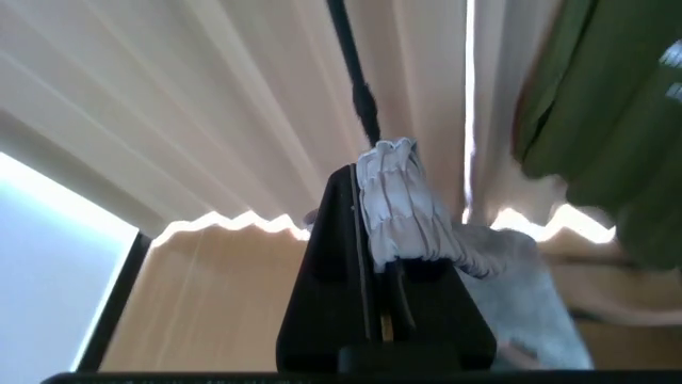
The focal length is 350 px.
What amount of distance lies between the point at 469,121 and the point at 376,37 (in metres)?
0.278

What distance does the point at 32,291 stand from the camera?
1171 millimetres

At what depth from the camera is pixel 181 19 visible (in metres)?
0.684

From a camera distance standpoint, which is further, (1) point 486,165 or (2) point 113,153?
(2) point 113,153

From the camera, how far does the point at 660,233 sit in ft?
1.924

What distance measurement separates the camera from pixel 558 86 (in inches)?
23.43

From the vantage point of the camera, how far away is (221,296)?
143.2 cm

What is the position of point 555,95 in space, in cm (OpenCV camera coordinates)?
(38.9, -16.9, 61.0)

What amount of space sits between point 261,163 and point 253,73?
39.3cm

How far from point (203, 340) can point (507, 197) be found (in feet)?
3.987

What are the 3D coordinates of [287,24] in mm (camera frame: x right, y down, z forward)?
(-90, -316, 659)

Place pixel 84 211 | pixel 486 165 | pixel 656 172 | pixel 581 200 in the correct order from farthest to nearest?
pixel 84 211 > pixel 486 165 > pixel 581 200 > pixel 656 172

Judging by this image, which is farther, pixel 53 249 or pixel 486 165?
pixel 53 249

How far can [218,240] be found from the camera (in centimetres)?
156.4

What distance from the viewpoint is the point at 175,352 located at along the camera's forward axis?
1.370 metres

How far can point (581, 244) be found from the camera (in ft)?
3.559

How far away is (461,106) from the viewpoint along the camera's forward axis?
0.742m

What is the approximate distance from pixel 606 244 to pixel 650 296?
6.54 inches

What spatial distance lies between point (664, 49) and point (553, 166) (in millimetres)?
323

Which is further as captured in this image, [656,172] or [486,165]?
[486,165]

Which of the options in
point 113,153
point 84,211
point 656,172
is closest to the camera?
point 656,172

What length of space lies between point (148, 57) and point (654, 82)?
2.938ft

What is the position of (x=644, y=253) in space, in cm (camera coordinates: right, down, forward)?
(58.2, 11.6, 65.0)
